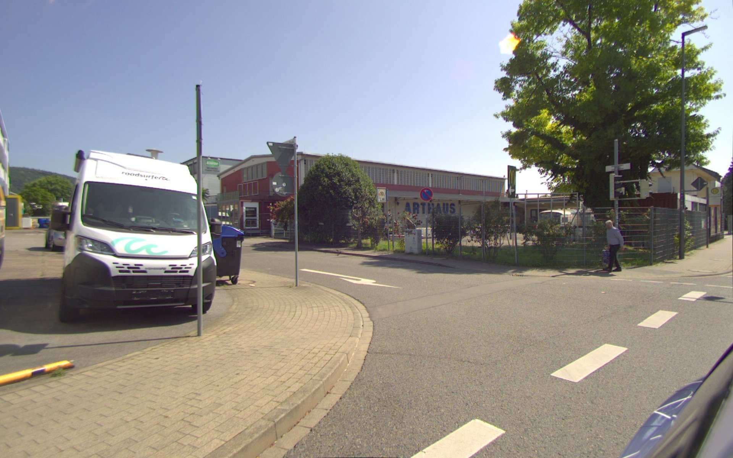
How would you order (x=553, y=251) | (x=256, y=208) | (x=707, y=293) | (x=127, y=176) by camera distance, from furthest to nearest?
(x=256, y=208)
(x=553, y=251)
(x=707, y=293)
(x=127, y=176)

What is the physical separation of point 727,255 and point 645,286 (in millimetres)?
12214

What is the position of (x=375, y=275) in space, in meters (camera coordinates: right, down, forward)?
(0.40, 1.47, 11.39)

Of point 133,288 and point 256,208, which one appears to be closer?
point 133,288

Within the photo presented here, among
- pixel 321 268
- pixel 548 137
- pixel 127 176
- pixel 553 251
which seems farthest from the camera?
pixel 548 137

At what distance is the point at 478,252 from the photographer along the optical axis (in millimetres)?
18194

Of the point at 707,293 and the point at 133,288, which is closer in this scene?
the point at 133,288

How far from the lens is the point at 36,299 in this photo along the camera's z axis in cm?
657

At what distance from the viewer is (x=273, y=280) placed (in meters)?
10.5

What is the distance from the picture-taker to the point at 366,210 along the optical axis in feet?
64.8

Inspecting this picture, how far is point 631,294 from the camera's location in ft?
26.3

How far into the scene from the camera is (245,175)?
46111 millimetres

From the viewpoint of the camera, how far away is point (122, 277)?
17.0 feet

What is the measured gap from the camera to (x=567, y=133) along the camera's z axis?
25108 mm

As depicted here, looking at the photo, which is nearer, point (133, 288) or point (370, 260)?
point (133, 288)

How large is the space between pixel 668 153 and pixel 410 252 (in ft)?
46.7

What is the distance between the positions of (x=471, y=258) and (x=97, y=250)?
13.0 metres

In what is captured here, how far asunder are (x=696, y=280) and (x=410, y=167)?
37743 mm

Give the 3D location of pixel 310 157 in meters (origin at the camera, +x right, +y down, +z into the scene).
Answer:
(-5.01, -6.39, 37.31)

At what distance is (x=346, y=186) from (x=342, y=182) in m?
0.33

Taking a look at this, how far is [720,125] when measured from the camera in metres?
16.0

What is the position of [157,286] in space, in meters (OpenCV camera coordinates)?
(-2.89, 0.84, 5.36)

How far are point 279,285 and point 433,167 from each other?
41.9 metres
